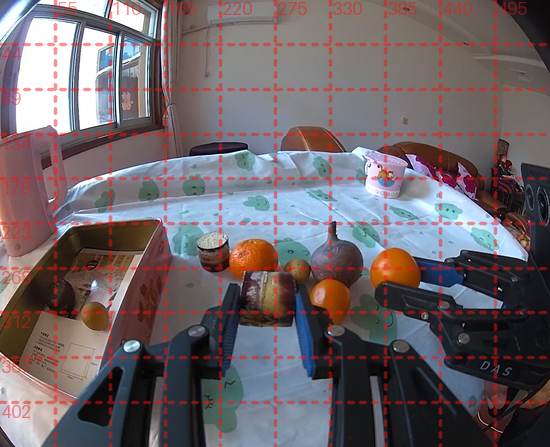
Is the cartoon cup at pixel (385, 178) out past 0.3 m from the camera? Yes.
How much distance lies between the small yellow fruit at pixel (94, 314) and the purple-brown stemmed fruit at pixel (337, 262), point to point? 0.210 m.
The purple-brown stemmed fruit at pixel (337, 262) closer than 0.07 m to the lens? No.
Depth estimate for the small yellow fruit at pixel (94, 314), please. 0.120 m.
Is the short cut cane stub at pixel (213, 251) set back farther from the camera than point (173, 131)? No.
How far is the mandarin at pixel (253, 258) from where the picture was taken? 0.190 m.
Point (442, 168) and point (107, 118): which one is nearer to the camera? Point (107, 118).
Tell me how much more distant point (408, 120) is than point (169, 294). 2.104 m.
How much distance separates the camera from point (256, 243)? 0.203 m.
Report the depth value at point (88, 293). 0.160 m.
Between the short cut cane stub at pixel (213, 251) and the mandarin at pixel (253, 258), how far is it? 0.044 m.
